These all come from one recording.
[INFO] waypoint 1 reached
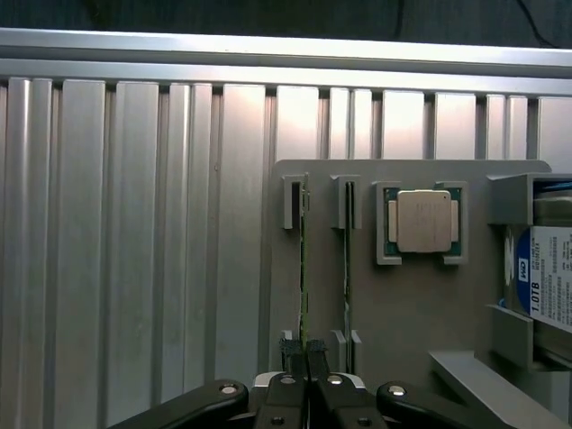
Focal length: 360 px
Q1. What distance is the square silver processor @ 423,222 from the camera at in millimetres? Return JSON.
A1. {"estimate_mm": 244}

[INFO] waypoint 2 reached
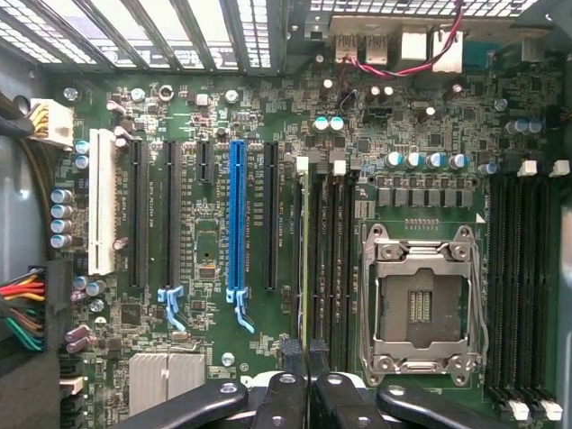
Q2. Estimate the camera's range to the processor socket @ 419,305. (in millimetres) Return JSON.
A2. {"estimate_mm": 227}

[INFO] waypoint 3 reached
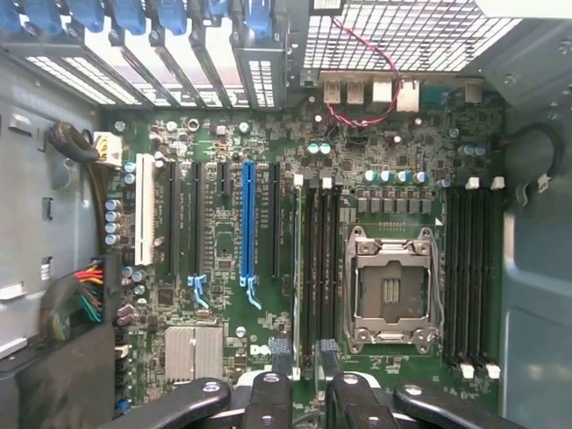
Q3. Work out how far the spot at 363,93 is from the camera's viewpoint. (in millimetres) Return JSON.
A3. {"estimate_mm": 278}

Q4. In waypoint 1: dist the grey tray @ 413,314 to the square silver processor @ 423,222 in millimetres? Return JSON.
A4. {"estimate_mm": 69}

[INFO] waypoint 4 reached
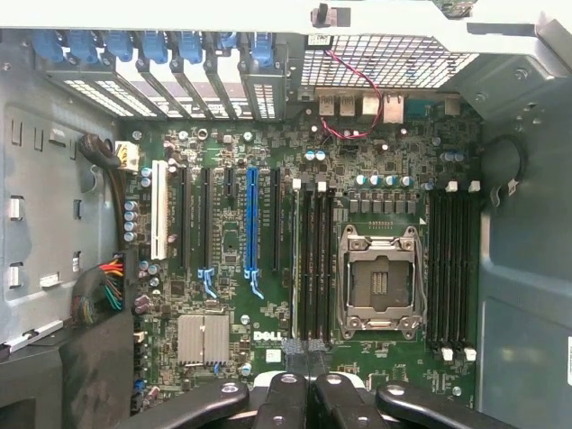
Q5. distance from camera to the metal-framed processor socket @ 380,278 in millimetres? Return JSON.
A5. {"estimate_mm": 324}

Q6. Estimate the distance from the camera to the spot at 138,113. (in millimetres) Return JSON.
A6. {"estimate_mm": 304}

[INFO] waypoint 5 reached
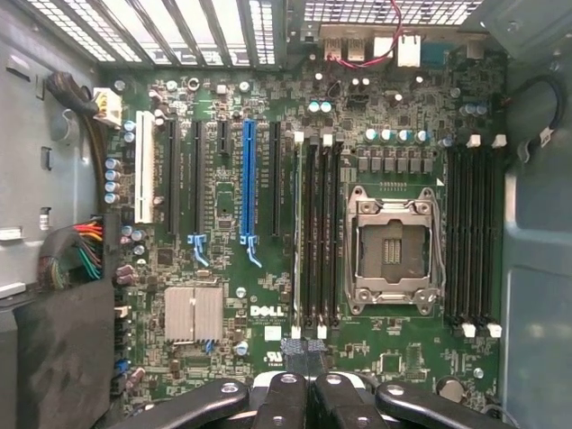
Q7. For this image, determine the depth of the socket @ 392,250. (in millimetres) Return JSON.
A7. {"estimate_mm": 288}

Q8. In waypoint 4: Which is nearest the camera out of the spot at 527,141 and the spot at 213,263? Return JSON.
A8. {"estimate": "spot at 527,141"}

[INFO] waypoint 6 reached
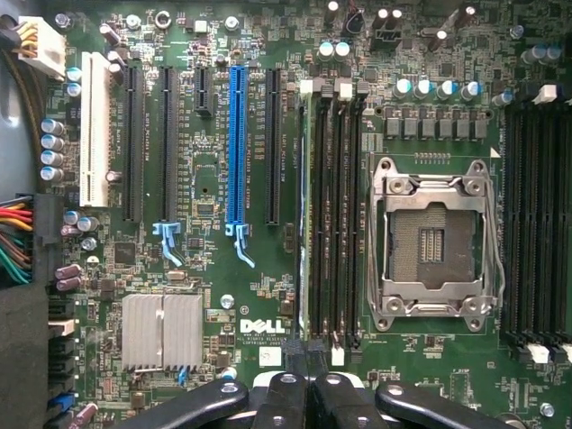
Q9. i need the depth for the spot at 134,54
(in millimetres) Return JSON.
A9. {"estimate_mm": 213}

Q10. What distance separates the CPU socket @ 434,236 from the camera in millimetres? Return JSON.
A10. {"estimate_mm": 213}

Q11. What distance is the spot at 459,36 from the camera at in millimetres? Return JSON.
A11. {"estimate_mm": 216}

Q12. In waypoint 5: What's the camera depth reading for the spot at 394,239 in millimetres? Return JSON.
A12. {"estimate_mm": 289}

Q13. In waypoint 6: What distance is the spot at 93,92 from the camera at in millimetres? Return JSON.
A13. {"estimate_mm": 201}

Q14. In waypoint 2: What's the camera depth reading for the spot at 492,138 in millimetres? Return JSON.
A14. {"estimate_mm": 229}

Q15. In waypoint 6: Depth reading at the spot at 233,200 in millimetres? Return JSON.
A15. {"estimate_mm": 205}

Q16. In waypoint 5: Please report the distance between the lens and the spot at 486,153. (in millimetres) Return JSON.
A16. {"estimate_mm": 287}

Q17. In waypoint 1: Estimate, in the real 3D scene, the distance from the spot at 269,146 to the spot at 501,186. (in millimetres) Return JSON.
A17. {"estimate_mm": 167}

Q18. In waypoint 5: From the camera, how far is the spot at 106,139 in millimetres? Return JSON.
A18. {"estimate_mm": 287}

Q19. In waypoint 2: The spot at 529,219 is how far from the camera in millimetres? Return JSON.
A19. {"estimate_mm": 227}

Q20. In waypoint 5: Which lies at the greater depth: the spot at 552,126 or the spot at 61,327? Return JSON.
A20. {"estimate": "spot at 552,126"}

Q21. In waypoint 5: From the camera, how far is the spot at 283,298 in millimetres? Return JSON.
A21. {"estimate_mm": 289}

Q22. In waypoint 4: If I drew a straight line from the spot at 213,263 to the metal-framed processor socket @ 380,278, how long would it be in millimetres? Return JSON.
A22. {"estimate_mm": 154}

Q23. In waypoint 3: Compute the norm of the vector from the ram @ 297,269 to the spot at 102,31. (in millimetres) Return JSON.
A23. {"estimate_mm": 194}

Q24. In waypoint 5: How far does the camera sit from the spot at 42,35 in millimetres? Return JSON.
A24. {"estimate_mm": 222}

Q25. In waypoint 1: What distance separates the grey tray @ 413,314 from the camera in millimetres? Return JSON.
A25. {"estimate_mm": 257}

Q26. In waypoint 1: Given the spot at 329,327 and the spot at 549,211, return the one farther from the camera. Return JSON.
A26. {"estimate": "spot at 329,327"}

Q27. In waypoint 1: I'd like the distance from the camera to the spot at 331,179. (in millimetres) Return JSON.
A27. {"estimate_mm": 257}

